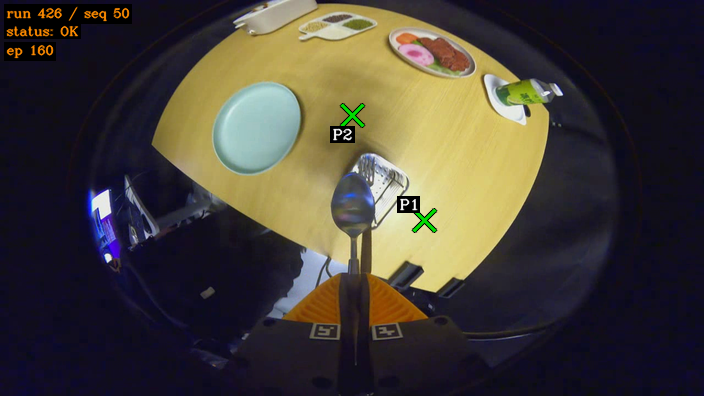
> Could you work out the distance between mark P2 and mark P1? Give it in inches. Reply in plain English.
Taking depth into account, mark P2 and mark P1 are 10.3 in apart.
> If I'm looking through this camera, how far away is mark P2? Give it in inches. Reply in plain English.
Judging by eye, mark P2 is 11.0 in from the camera.
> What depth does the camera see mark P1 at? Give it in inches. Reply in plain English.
Along the camera's viewing axis, mark P1 is 13.1 in out.
